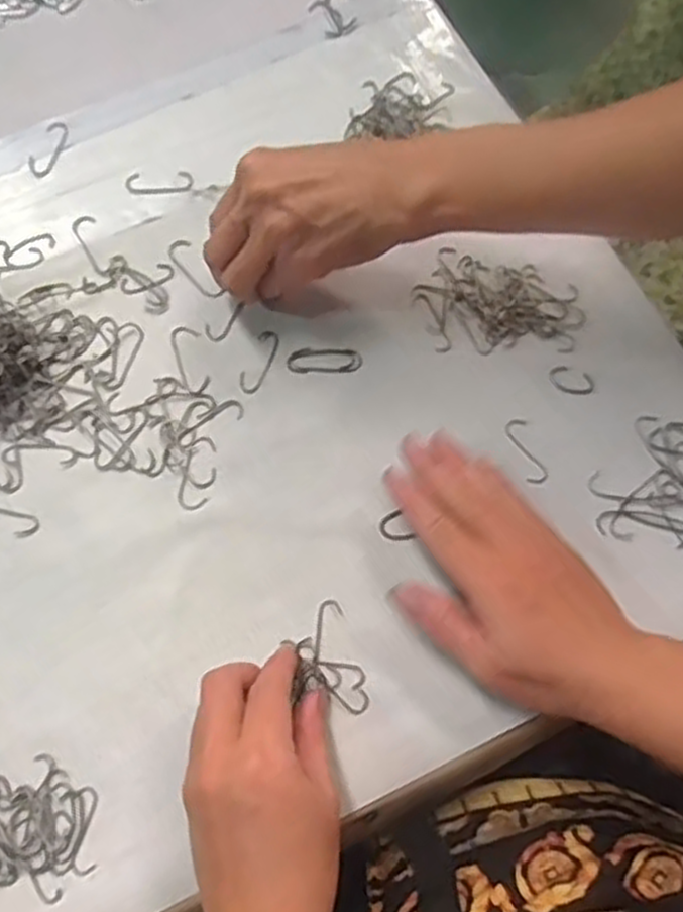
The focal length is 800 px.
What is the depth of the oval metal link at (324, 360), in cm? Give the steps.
Opposite edges: (285, 361), (362, 361)
Real span ~ 4.6 cm
Span in the image = 362 - 285 = 77 px
Depth = focal length * real span / span in the image = 800 * 4.6 / 77 = 47.8 cm
